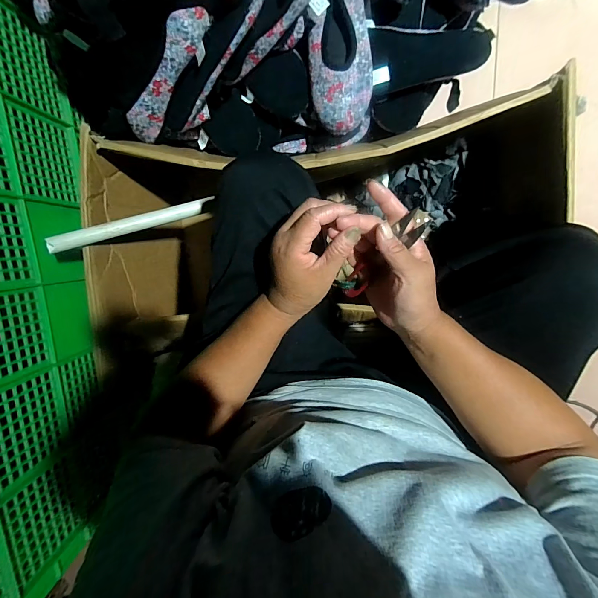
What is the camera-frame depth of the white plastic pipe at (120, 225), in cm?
53.7
